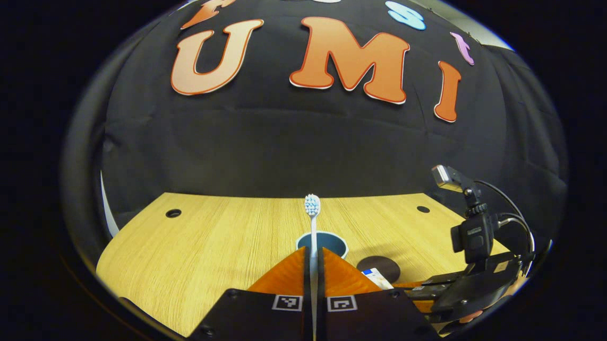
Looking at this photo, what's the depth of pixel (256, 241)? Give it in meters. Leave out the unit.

0.371

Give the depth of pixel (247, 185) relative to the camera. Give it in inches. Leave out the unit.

21.9

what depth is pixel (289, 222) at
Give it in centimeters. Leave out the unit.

46.4

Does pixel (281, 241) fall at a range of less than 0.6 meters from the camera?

Yes.

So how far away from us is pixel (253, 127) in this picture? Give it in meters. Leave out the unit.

0.475

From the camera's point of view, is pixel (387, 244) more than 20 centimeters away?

Yes.

